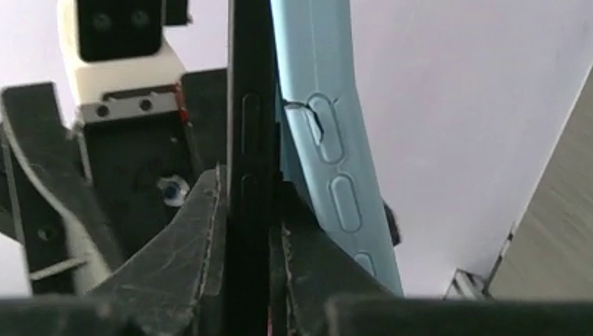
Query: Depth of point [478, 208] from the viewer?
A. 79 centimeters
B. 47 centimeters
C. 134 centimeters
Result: A. 79 centimeters
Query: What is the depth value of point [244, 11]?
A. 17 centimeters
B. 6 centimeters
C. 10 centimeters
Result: C. 10 centimeters
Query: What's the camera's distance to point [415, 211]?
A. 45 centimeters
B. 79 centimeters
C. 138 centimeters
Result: B. 79 centimeters
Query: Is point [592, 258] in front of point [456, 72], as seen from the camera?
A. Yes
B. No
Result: A. Yes
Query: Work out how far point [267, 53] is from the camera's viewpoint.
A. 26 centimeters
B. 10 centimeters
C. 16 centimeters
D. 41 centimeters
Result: B. 10 centimeters
